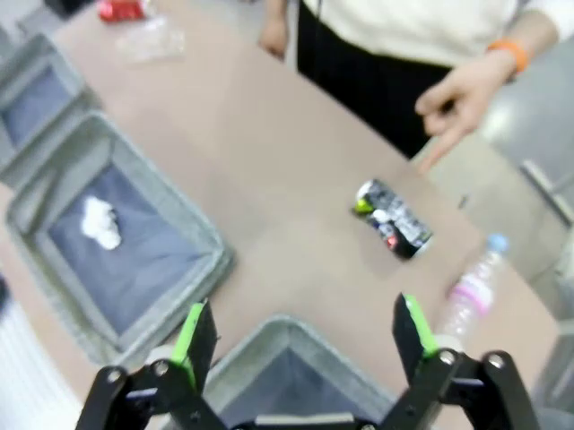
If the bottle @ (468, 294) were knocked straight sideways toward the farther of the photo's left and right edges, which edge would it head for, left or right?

Left.

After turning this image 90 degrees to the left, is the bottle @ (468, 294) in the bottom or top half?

Top.

